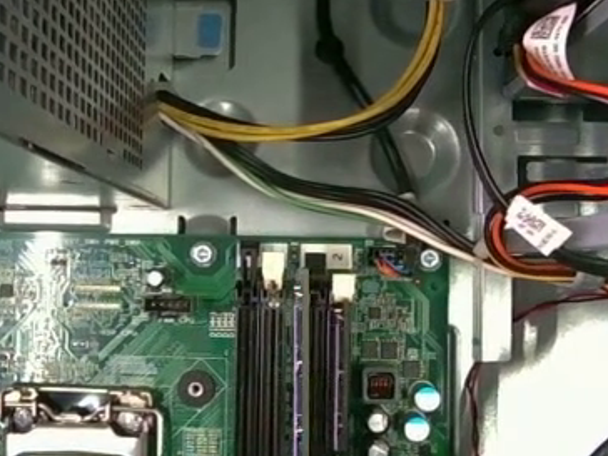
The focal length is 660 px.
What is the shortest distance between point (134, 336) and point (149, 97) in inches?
3.01

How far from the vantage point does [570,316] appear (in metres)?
0.229

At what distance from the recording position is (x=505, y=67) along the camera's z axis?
0.221m

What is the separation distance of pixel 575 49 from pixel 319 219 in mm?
91

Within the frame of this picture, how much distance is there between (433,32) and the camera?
174 millimetres

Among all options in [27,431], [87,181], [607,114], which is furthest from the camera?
[607,114]

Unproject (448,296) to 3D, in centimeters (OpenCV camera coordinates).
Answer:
(4.6, 2.2, 21.4)

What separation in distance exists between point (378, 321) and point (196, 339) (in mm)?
59

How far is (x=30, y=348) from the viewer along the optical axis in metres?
0.211

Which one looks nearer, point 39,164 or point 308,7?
point 39,164

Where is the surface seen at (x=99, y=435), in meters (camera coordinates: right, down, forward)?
(-0.065, 0.065, 0.204)

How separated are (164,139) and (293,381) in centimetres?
8.8

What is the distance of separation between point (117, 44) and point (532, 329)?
0.529ft

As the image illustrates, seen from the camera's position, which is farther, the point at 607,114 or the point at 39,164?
the point at 607,114

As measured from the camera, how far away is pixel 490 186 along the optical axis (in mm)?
159

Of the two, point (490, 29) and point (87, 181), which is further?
point (490, 29)

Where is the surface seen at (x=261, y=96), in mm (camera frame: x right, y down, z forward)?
(-15, -45, 229)

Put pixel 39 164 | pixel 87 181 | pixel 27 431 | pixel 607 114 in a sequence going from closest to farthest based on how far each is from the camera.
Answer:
pixel 39 164 → pixel 87 181 → pixel 27 431 → pixel 607 114

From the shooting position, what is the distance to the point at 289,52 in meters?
0.229

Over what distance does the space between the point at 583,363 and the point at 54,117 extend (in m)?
0.191

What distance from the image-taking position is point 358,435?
0.205 m

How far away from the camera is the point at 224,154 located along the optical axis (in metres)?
0.206

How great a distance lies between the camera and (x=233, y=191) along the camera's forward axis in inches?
8.84
